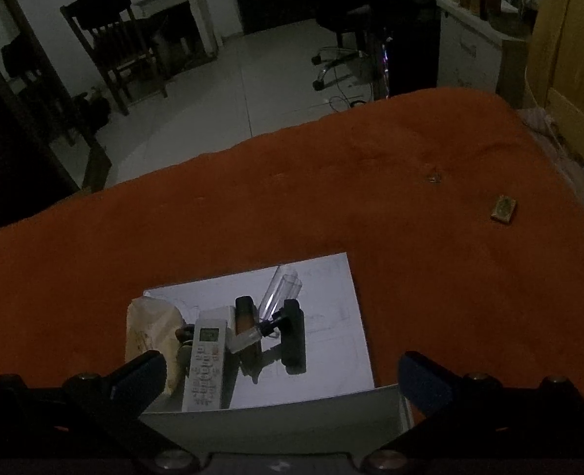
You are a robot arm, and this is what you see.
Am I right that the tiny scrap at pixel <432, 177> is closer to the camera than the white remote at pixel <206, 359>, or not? no
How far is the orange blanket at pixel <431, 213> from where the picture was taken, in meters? 0.623 meters
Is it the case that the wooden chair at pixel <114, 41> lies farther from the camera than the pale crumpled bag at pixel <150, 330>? yes
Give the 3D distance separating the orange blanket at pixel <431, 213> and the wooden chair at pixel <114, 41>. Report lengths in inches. 103.9 inches
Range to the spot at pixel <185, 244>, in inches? 27.5 inches
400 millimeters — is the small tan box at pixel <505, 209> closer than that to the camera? no
